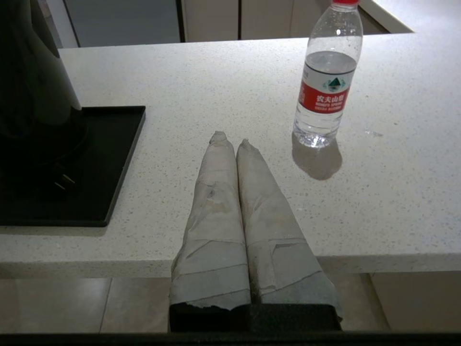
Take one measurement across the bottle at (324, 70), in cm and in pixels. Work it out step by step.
Actual size ≈ 5.7 cm
Edges: (304, 66), (352, 77)
Size in pixels = √((352 − 304)² + (77 − 66)²) = 49 px
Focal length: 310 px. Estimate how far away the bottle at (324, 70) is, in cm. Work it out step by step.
Depth = focal length × actual size / size in pixels = 310 × 5.7 / 49 = 36.1 cm
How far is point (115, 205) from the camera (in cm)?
38.3
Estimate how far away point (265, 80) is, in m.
0.57
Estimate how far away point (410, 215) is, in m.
0.35
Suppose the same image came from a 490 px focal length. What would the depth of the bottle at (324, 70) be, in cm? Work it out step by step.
Depth = focal length × actual size / size in pixels = 490 × 5.7 / 49 = 57.0 cm
